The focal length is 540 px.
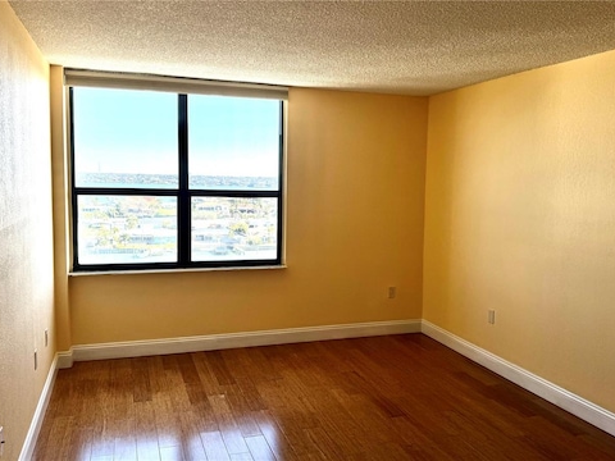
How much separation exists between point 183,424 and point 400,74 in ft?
9.37

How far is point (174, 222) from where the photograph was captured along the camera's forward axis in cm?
453

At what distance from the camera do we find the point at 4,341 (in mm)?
2312

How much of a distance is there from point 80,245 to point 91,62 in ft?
4.65

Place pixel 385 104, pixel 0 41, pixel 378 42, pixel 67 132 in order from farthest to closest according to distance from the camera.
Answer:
pixel 385 104
pixel 67 132
pixel 378 42
pixel 0 41

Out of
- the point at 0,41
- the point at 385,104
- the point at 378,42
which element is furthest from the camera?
the point at 385,104

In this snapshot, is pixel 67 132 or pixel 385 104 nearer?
pixel 67 132

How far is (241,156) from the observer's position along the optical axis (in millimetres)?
4674

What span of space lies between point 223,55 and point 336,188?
177 centimetres

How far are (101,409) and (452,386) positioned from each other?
94.9 inches

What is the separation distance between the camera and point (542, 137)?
12.1ft

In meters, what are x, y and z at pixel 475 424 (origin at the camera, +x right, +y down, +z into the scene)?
(1.04, 1.19, 3.29)

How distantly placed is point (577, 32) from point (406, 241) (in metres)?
2.64

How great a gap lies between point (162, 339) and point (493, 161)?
10.0ft

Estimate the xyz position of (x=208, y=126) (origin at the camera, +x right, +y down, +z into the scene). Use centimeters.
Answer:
(-84, -88, 456)

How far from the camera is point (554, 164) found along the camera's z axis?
3.60 meters

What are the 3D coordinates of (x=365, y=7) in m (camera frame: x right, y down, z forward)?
(0.27, -1.03, 2.48)

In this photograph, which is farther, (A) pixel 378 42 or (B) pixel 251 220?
(B) pixel 251 220

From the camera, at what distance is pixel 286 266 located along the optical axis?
4.80m

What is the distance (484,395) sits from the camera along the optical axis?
375 centimetres

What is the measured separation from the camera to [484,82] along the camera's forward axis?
4.27m

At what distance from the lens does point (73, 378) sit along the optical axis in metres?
3.97
